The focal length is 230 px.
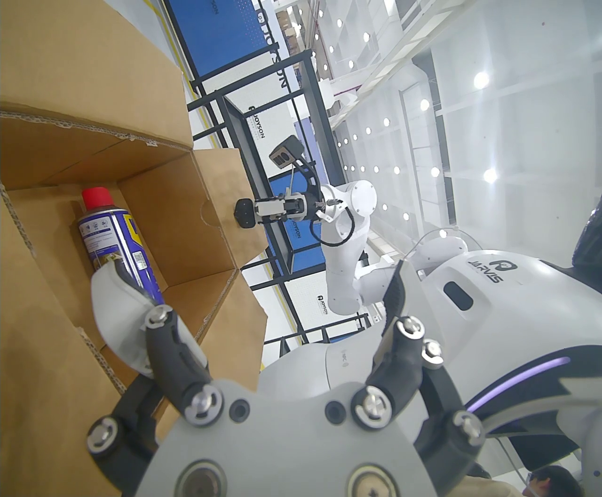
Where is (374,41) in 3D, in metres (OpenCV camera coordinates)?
(1.845, -4.511, 4.533)

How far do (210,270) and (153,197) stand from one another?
0.171m

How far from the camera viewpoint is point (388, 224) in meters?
6.642

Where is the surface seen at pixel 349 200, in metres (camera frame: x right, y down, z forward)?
(0.121, -0.102, 0.445)

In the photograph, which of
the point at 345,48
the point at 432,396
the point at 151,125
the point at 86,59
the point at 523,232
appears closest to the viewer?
the point at 432,396

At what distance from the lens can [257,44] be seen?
8.108 ft

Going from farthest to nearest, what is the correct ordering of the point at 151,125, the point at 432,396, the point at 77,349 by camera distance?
the point at 151,125, the point at 77,349, the point at 432,396

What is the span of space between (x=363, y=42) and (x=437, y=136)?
264.8cm

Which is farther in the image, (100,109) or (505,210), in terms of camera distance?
(505,210)

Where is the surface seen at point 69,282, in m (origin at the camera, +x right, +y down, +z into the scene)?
(-0.273, 0.037, 0.266)

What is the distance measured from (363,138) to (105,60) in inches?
290.45

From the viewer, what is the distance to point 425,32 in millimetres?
3825

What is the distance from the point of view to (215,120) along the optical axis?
9.207 ft

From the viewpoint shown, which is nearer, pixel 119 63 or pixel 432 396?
pixel 432 396

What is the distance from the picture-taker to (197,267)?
0.443 m

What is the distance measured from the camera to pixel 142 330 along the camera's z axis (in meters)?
0.082

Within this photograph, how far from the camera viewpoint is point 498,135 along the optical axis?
386.5cm

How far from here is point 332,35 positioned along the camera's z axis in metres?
5.029

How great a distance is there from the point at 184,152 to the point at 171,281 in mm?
251

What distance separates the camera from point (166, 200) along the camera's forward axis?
0.406 meters

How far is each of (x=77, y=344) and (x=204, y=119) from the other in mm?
3294

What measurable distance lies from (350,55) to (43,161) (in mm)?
7005

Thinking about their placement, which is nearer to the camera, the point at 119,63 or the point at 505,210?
the point at 119,63
